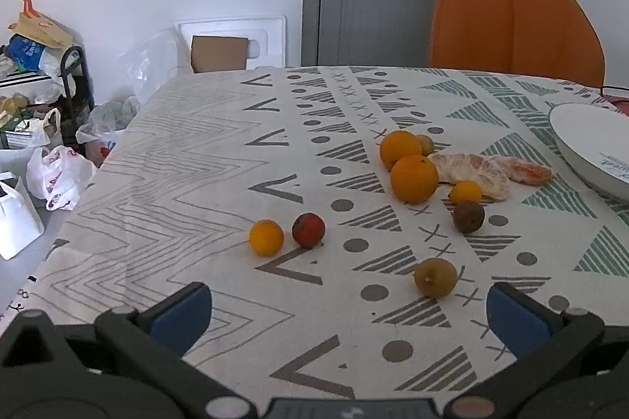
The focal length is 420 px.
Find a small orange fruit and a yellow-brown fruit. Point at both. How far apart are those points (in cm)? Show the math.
Small orange fruit: at (265, 238), depth ~ 28.1 cm
Yellow-brown fruit: at (434, 277), depth ~ 26.1 cm
Gap across the image ~ 11.4 cm
Depth gap = 28.1 - 26.1 = 2.0 cm
Straight-line distance = sqrt(gap across the image**2 + depth gap**2) = sqrt(11.4**2 + 2.0**2) = 11.6 cm
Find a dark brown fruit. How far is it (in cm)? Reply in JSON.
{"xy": [468, 216], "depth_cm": 31.7}
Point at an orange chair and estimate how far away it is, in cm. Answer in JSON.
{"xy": [516, 27], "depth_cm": 88.7}
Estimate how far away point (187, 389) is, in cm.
6.2
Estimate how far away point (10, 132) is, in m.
1.231
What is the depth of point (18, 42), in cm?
124.7
